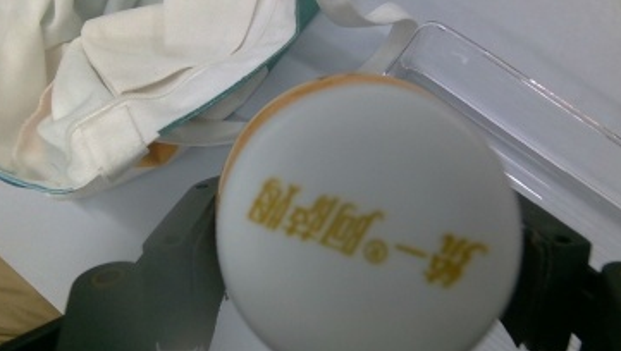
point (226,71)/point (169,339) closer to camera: point (169,339)
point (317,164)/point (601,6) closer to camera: point (317,164)
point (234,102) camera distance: 30.1 cm
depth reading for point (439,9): 29.1 cm
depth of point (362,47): 29.8 cm
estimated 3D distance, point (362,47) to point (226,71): 13.9 cm
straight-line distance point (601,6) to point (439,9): 11.6 cm
